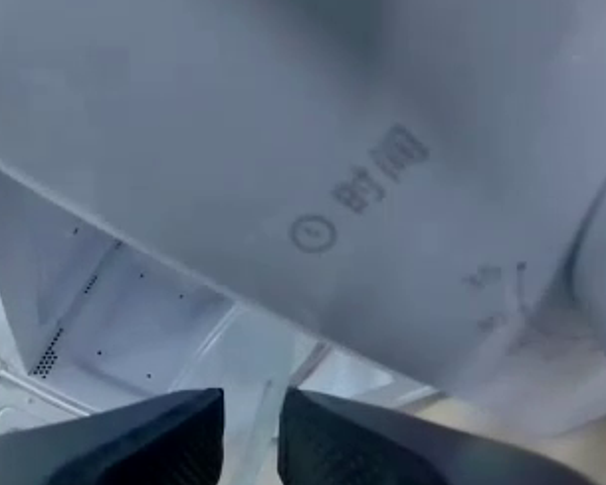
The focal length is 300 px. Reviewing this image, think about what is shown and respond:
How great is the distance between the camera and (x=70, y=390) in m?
0.23

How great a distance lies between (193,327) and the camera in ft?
1.24

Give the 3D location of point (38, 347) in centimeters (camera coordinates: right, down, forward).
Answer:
(-24.6, 10.1, 20.7)

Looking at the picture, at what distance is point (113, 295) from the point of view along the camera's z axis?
32.9 centimetres

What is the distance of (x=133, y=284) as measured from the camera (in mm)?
359

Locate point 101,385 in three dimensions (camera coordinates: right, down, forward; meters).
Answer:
(-0.210, 0.155, 0.255)

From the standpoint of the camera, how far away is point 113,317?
0.32 m

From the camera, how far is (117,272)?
13.70 inches

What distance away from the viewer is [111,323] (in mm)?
310

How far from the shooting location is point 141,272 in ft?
1.24

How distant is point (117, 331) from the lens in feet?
1.02
